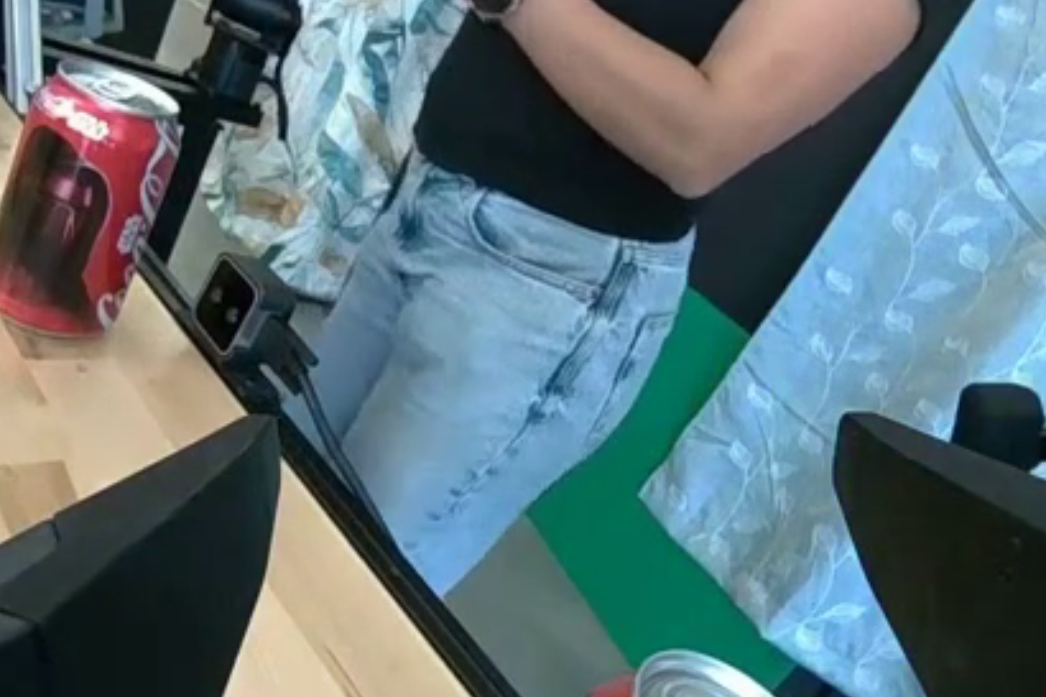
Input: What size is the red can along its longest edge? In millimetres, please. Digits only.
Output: 132
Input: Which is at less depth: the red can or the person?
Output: red can
